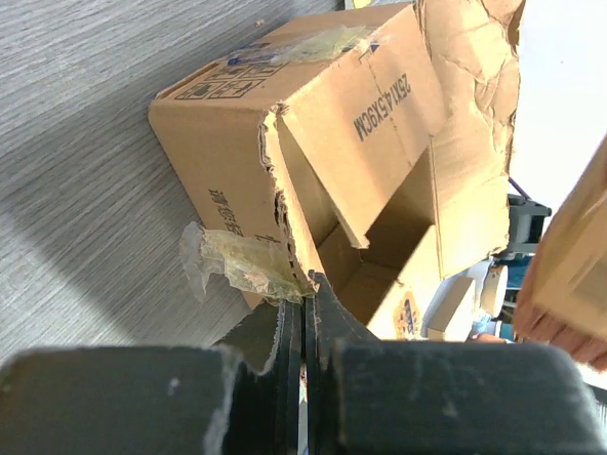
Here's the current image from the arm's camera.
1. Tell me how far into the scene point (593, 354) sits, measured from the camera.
19.8cm.
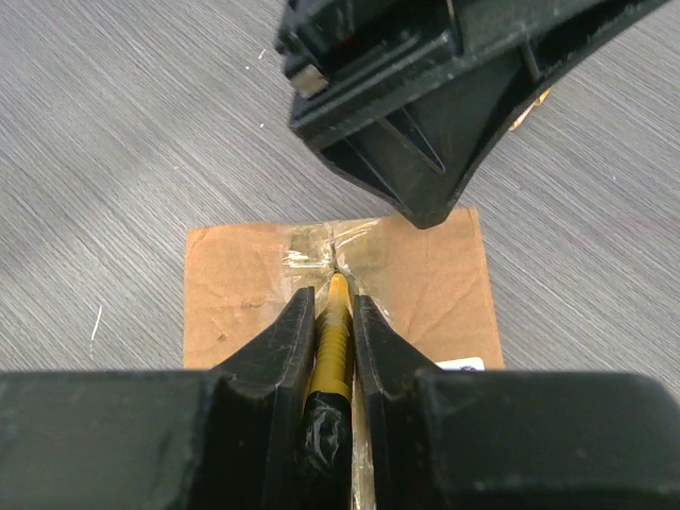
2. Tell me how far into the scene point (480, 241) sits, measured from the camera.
20.3cm.
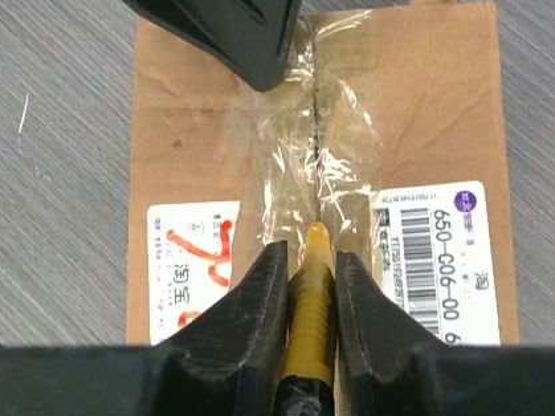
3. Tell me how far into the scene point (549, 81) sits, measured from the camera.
28.2cm.
